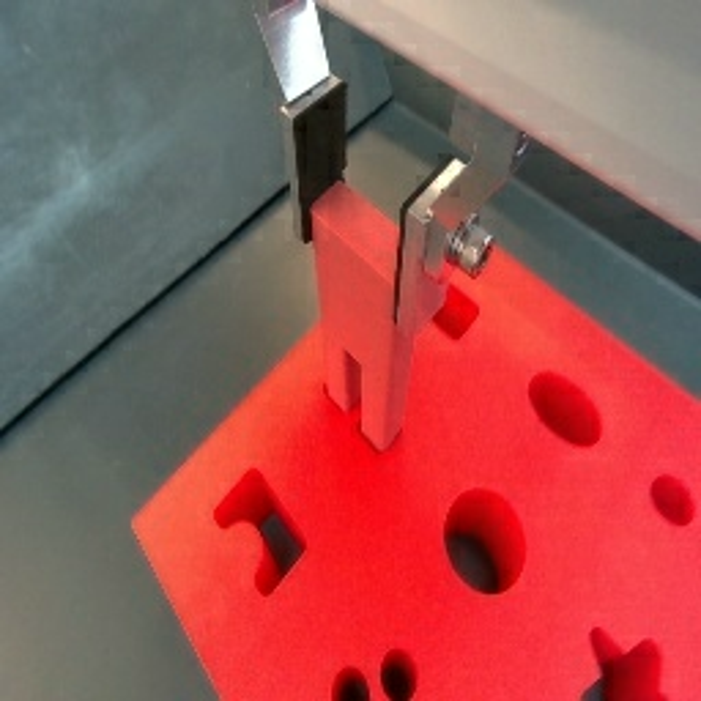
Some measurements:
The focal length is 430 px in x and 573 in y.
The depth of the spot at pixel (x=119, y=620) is 0.229 m.
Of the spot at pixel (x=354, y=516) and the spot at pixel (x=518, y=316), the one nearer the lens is the spot at pixel (x=354, y=516).
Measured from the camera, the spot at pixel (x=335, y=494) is 0.202 m away.
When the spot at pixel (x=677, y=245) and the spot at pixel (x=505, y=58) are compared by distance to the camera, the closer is the spot at pixel (x=505, y=58).
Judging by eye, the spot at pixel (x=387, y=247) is 0.136 m from the camera.
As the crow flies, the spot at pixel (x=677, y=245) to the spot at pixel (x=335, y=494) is 0.276 m.
